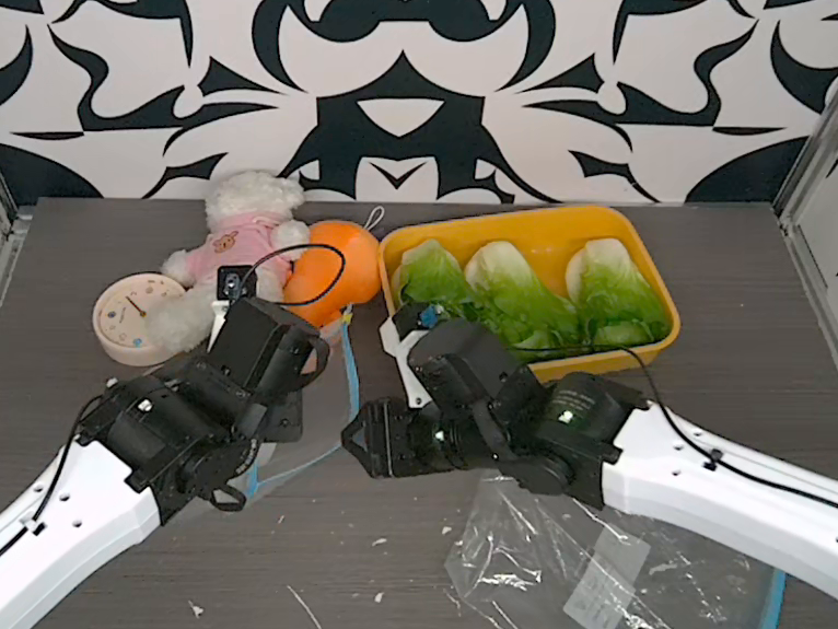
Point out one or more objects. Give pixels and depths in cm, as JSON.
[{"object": "yellow plastic tray", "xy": [570, 282], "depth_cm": 108.2}, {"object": "small pink alarm clock", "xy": [121, 330], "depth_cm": 105.1}]
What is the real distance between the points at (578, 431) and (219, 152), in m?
0.792
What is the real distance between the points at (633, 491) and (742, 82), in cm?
80.5
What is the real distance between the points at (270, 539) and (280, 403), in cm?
37.7
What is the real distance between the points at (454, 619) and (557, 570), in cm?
12.1
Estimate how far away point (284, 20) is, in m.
1.043
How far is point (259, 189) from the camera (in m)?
1.127
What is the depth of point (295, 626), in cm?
85.8
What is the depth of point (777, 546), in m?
0.484
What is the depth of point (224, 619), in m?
0.861
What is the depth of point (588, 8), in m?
1.038
